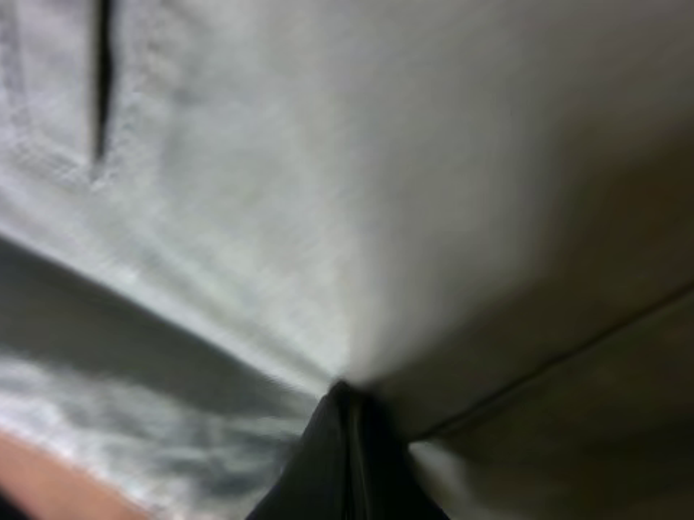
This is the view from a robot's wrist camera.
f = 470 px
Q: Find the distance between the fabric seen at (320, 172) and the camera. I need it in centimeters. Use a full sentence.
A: The camera sees the fabric seen at (320, 172) at a depth of 8.4 cm.
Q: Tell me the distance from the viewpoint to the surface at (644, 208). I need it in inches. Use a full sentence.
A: The estimated depth of the surface at (644, 208) from the camera is 2.5 in.
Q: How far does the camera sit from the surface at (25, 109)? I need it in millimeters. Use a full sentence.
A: Seen from the camera, the surface at (25, 109) lies at a depth of 112 mm.
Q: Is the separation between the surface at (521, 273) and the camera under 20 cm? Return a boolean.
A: true
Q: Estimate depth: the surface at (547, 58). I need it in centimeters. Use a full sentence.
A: The distance between the lens and the surface at (547, 58) is 6.1 cm.
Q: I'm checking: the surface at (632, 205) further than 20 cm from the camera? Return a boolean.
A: false
